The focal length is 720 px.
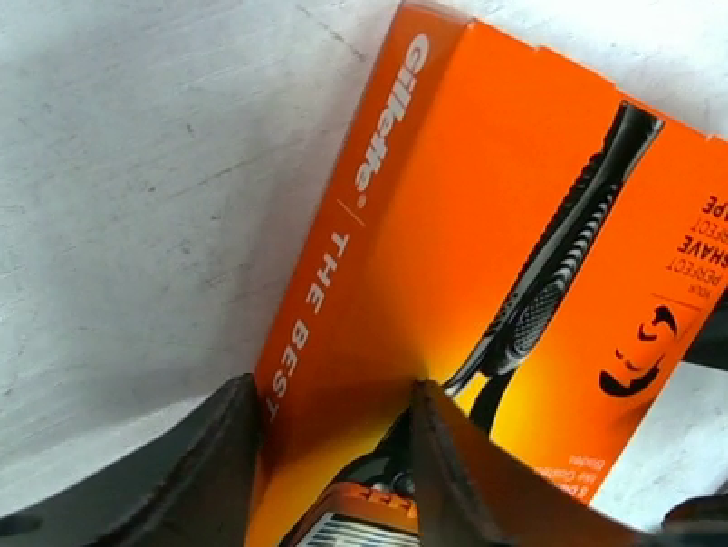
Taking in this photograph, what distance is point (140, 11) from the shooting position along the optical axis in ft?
0.382

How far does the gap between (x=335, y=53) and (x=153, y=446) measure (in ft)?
0.252

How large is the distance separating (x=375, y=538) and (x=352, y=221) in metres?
0.077

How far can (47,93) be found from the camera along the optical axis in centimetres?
11.6

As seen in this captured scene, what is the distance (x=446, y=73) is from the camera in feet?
0.383

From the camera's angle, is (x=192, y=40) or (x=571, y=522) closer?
(x=571, y=522)

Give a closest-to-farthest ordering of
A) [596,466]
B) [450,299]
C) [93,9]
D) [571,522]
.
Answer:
[571,522] → [93,9] → [450,299] → [596,466]

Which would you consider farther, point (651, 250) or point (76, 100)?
point (651, 250)

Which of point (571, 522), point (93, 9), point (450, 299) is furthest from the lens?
point (450, 299)

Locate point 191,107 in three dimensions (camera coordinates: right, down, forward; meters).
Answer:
(-0.030, -0.029, 0.126)

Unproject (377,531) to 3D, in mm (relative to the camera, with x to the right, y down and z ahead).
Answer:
(3, 59, 161)

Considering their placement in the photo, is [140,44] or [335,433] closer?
[140,44]

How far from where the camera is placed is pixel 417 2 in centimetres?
13.0

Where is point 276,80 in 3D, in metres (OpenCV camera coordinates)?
(-0.016, -0.035, 0.131)

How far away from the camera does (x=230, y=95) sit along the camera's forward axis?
128 millimetres

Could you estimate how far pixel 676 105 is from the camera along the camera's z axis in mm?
174

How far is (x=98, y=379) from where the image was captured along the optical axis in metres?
0.143

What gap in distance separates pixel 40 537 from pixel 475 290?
9.3cm

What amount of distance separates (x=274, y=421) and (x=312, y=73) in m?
0.068

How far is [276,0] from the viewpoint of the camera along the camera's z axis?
12.4 centimetres

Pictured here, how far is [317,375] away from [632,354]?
81 mm

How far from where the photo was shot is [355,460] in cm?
14.8

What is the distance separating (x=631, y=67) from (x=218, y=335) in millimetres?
110
